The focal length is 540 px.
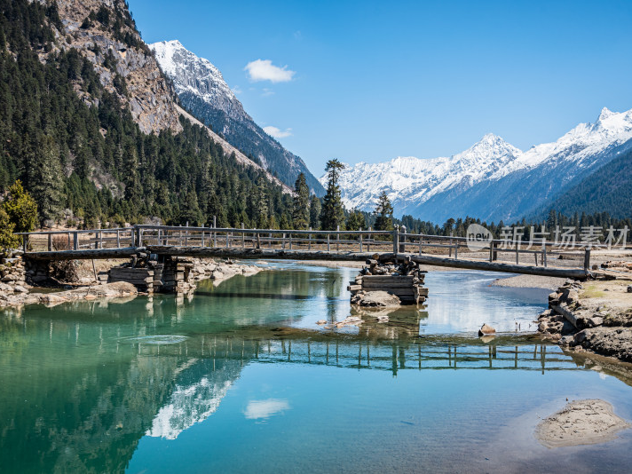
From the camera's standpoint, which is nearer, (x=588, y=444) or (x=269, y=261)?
(x=588, y=444)

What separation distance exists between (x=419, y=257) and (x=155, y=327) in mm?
14594

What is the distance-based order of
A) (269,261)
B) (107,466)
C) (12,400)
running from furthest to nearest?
(269,261), (12,400), (107,466)

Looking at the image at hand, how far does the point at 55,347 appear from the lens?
18.8 m

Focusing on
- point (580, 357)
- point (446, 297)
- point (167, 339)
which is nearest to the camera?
point (580, 357)

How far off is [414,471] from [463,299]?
2434 cm

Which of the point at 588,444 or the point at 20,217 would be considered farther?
the point at 20,217

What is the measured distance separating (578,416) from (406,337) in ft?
30.9

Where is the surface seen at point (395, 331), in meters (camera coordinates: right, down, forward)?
(3.22, 3.84, 21.85)

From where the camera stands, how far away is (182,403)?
1291 centimetres

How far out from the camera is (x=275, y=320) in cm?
2441

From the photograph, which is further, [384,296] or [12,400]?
[384,296]

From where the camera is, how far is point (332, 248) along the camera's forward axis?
180 ft

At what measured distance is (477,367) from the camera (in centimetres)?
1615

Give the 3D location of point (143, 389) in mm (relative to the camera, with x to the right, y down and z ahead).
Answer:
(-4499, 3969, 13910)

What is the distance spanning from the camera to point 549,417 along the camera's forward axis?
11528 mm

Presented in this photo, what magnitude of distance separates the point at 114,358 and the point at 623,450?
14.3 meters

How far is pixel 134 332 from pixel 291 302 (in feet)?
35.5

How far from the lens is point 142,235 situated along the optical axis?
117 ft

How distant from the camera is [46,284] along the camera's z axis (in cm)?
3499

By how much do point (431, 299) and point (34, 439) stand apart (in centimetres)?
2483

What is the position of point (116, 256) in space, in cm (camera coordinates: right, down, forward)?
(-1268, 128, 3394)

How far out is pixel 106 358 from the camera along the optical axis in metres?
17.3
